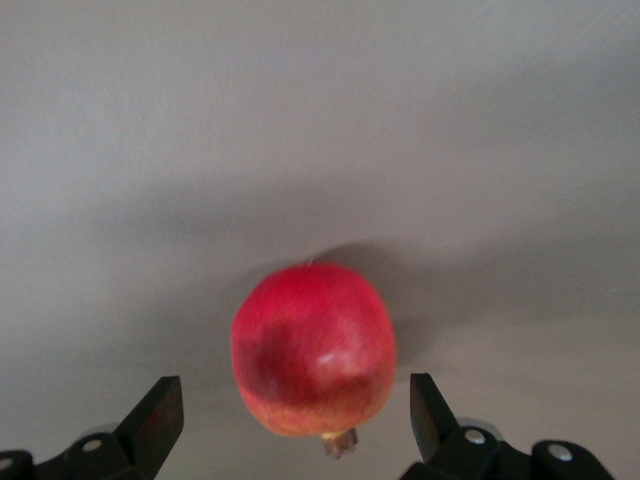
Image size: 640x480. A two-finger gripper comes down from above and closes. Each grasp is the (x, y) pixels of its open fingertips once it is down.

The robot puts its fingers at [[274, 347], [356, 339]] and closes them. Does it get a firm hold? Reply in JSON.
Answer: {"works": false, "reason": "too_narrow"}

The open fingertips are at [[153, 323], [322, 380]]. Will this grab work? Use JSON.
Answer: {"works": false, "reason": "finger_hits_object"}

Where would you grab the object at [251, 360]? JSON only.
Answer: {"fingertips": [[225, 315], [407, 363]]}

